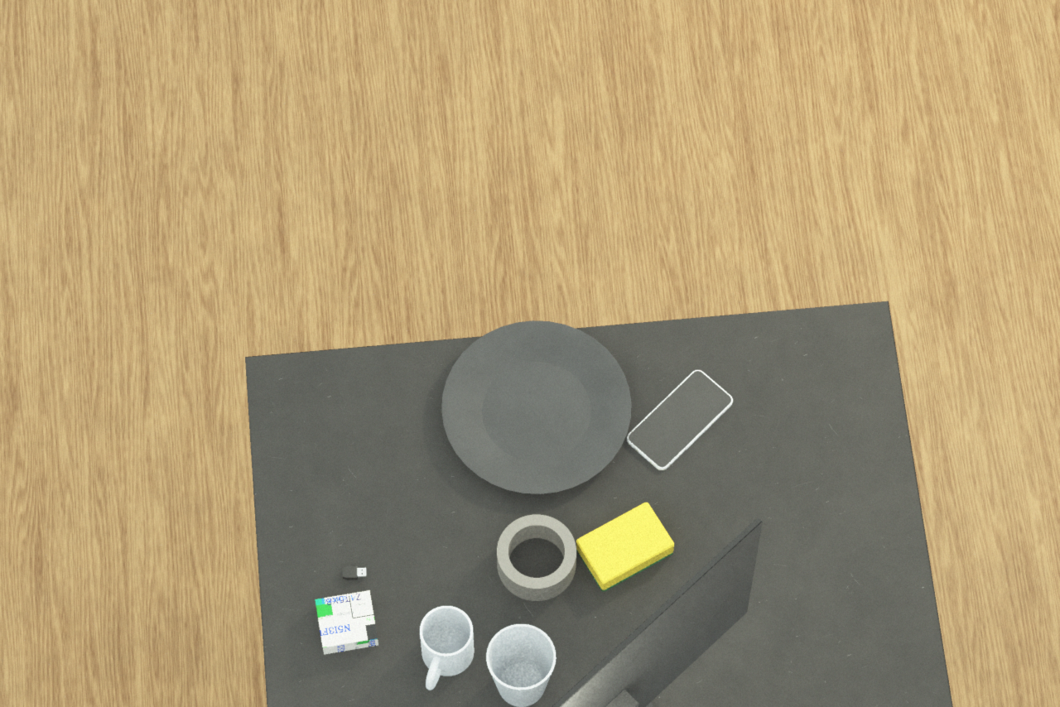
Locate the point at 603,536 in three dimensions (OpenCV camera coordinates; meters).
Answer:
(0.099, 0.246, 4.265)

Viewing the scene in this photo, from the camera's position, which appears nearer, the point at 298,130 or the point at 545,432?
the point at 545,432

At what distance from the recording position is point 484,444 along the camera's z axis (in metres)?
4.350

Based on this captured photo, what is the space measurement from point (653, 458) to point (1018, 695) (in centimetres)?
98.7

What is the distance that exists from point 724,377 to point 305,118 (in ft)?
4.322

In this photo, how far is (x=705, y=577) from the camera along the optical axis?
3.828 meters

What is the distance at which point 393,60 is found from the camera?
5.503 metres

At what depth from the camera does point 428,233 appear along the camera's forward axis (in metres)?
5.361

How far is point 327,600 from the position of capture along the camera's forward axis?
166.65 inches

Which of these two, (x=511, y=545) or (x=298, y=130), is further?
(x=298, y=130)

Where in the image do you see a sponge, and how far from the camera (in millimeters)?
(624,546), 4258 millimeters

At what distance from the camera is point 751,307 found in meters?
5.301

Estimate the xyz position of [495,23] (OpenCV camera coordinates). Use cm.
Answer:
(-6.0, -57.7, 553.4)

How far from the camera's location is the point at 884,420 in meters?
4.373

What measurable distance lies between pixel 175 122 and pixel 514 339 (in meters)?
1.256

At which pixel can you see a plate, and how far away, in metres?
[536,406], 4.378 metres

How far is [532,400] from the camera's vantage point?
4383 mm

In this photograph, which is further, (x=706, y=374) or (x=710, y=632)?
(x=706, y=374)

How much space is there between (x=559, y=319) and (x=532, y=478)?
39.28 inches
